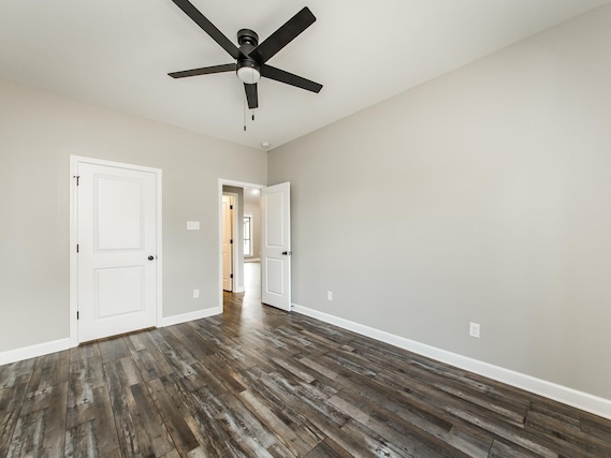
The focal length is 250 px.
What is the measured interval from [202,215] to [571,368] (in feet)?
14.0

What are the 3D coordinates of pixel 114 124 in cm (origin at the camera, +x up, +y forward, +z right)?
(128, 322, -234)

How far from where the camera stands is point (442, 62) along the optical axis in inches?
88.7

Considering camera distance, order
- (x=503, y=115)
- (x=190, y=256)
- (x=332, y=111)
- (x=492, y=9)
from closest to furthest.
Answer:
1. (x=492, y=9)
2. (x=503, y=115)
3. (x=332, y=111)
4. (x=190, y=256)

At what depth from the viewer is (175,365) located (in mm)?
2478

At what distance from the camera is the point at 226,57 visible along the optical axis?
228 cm

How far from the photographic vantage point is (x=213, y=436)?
5.24ft

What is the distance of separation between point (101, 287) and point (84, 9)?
2.75 meters

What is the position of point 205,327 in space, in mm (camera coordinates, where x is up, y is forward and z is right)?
(-1322, 3447, -1324)

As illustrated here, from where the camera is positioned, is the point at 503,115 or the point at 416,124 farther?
the point at 416,124

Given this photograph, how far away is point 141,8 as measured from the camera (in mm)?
1757

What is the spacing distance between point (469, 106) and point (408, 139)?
0.60m

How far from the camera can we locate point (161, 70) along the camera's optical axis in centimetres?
244

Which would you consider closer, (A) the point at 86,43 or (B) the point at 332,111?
(A) the point at 86,43

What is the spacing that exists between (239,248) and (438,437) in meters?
4.68

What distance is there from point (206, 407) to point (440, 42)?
10.9 ft

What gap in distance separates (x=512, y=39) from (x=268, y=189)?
3426mm

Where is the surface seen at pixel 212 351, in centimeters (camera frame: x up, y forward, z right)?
(-131, 275, -99)

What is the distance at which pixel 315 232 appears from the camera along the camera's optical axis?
149 inches

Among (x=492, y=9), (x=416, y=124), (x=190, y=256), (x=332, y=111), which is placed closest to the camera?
(x=492, y=9)

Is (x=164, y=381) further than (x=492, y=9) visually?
Yes

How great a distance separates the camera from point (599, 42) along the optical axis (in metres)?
1.67

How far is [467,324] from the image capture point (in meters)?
2.27
